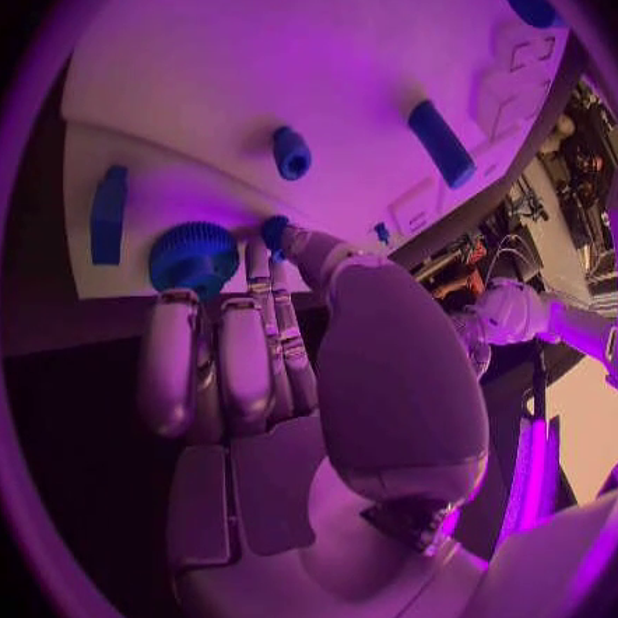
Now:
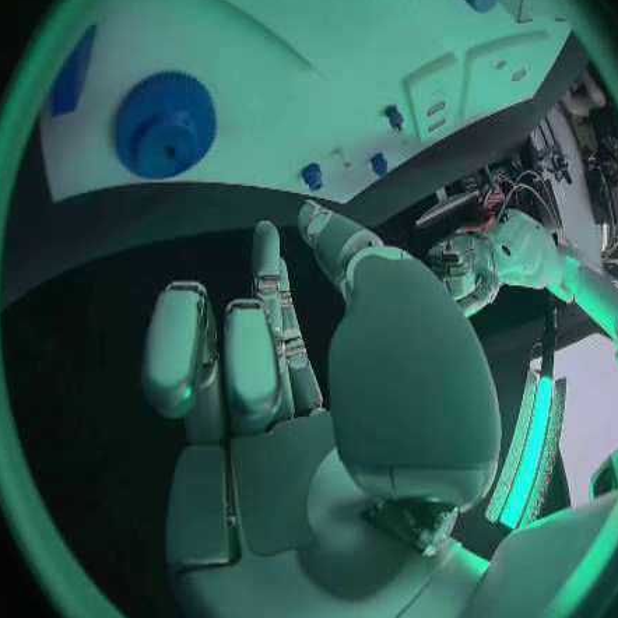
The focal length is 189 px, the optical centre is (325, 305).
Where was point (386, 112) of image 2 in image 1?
[375, 228]
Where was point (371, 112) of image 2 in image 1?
[362, 231]
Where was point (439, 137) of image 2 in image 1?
[421, 231]
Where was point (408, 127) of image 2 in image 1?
[394, 236]
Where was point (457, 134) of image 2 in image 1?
[437, 223]
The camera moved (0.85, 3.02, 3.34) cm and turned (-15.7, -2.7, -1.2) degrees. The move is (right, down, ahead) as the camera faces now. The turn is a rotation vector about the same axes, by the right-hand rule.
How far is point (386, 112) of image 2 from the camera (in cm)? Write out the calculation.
In image 1: (375, 228)
Lens distortion: too large to triangulate
Depth: about 14.3 cm
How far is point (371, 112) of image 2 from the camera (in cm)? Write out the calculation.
In image 1: (362, 231)
Lens distortion: too large to triangulate
Depth: about 14.0 cm
